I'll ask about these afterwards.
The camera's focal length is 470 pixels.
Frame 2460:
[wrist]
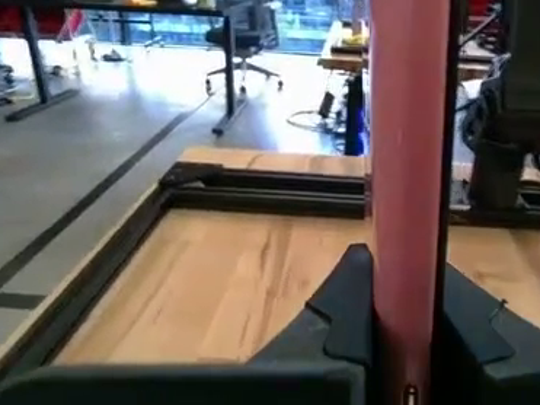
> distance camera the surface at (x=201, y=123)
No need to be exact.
about 332 cm
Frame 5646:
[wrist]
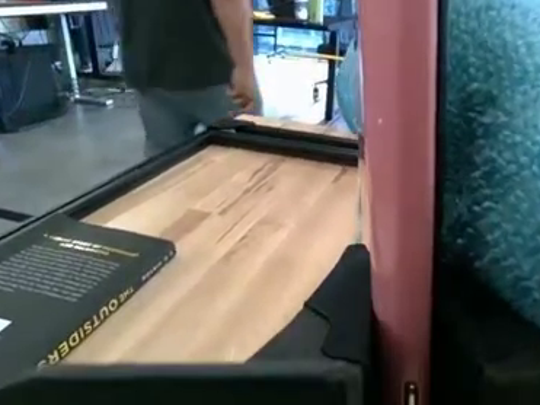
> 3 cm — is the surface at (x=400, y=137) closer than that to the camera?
no
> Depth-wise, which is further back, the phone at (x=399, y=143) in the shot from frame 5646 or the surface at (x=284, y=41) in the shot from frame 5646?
the surface at (x=284, y=41) in the shot from frame 5646
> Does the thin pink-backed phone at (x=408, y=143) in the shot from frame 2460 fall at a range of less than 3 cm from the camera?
no
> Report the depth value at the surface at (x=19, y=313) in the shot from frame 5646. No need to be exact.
about 40 cm
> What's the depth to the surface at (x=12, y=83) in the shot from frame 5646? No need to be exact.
about 345 cm
